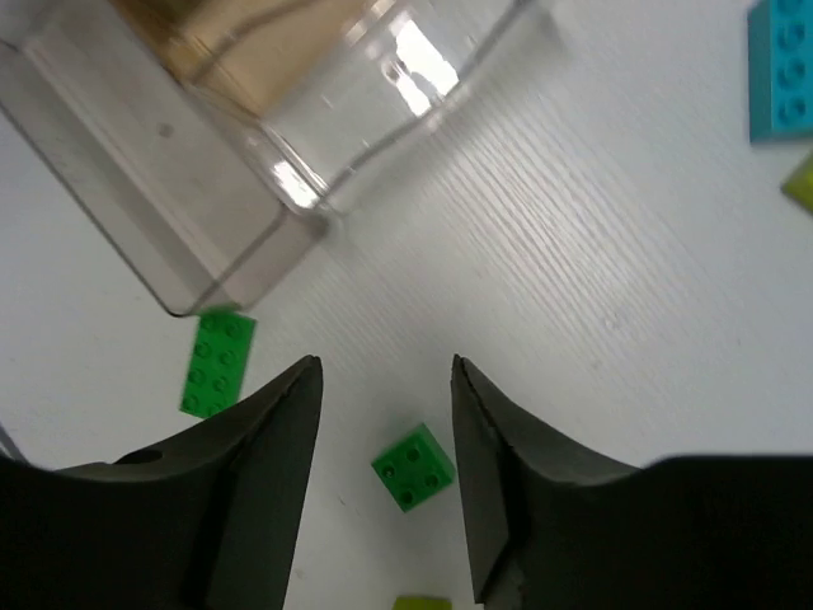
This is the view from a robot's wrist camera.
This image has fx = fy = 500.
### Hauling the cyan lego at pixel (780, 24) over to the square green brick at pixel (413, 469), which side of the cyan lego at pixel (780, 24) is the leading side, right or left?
left

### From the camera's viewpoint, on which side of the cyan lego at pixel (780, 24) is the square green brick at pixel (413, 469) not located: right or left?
right

